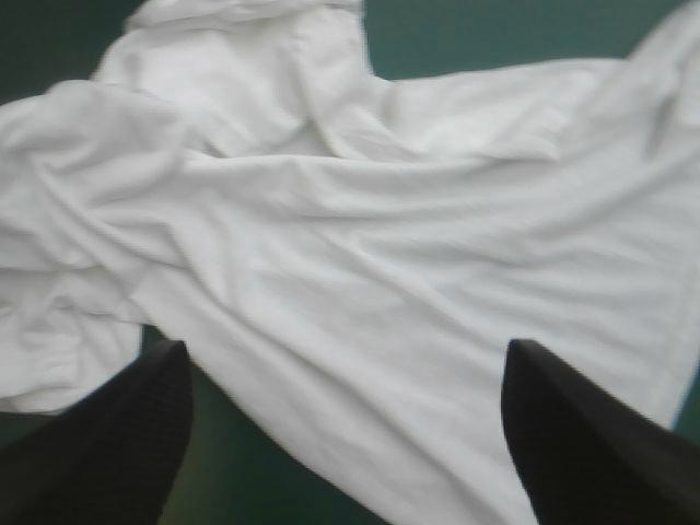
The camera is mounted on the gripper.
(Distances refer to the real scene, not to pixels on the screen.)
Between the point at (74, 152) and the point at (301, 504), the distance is 25.6 cm.
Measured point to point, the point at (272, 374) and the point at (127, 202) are 14.2 cm apart.
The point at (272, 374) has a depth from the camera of 32.5 cm.
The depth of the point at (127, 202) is 34.3 cm.
